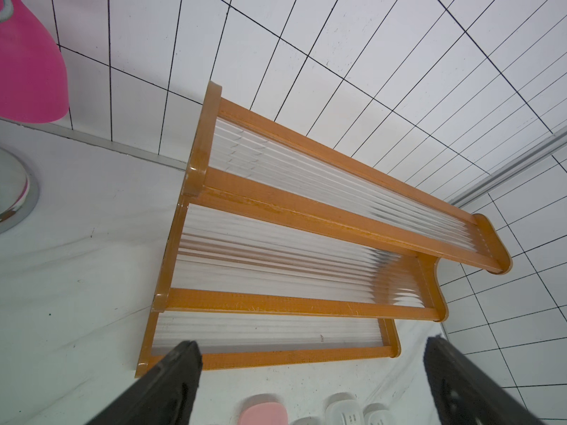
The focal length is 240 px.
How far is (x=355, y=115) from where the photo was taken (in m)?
0.480

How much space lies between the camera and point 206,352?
0.369 metres

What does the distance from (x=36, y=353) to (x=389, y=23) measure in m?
0.622

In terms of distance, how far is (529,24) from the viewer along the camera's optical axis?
0.358m

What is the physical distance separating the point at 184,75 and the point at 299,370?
0.508 m

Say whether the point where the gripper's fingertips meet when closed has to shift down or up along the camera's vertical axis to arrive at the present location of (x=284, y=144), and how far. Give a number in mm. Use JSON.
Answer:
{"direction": "up", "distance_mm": 115}

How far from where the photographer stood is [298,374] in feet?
1.377

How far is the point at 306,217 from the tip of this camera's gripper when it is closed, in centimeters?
12.0

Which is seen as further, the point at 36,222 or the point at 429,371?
the point at 36,222

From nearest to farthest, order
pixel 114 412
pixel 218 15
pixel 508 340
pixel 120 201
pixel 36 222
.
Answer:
pixel 114 412, pixel 218 15, pixel 36 222, pixel 120 201, pixel 508 340

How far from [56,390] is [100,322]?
7.1 cm

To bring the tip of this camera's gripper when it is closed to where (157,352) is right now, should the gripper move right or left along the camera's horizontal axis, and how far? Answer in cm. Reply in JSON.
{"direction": "left", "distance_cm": 17.7}

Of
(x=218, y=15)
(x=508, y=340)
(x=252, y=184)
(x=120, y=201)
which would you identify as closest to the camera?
(x=252, y=184)

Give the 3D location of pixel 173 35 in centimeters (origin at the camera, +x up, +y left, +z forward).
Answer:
(23.4, 15.4, 35.2)

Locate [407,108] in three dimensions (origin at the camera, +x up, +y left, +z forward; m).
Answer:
(0.202, -0.259, 0.476)

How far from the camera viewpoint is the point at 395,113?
0.484 metres

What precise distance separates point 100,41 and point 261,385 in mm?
531

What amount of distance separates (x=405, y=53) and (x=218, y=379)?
576 millimetres

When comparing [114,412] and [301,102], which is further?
[301,102]

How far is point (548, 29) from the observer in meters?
0.364

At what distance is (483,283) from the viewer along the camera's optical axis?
642 millimetres

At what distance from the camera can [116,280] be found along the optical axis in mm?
370

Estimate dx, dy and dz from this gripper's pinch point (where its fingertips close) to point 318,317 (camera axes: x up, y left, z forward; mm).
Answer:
(-150, -65, 387)

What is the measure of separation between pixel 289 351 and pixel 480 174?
26.96 inches

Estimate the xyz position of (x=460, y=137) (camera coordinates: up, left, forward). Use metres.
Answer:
(0.168, -0.426, 0.539)

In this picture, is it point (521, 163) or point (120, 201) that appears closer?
point (120, 201)

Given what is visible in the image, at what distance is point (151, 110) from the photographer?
443 mm
